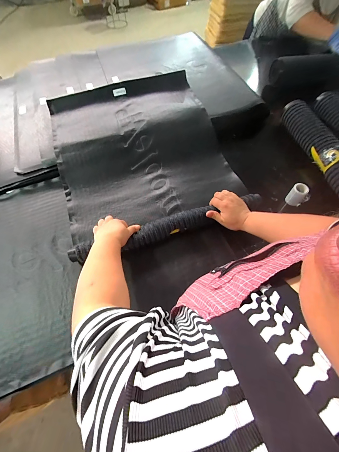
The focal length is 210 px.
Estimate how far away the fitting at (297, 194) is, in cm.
67.5
